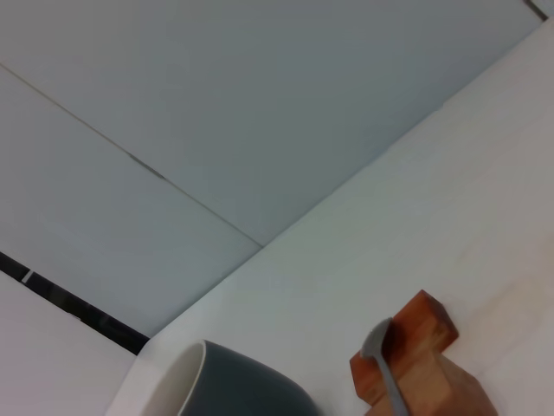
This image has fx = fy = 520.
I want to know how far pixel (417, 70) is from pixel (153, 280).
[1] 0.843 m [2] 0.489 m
[2] 0.489 m

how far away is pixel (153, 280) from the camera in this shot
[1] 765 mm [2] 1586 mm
[1] 765 mm

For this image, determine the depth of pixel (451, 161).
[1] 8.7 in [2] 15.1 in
[2] 15.1 in

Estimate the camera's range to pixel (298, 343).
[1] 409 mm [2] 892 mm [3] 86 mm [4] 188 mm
[1] 409 mm

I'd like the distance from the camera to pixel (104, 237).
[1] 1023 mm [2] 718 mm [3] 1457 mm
[2] 718 mm

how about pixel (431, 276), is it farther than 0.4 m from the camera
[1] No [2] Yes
[1] No

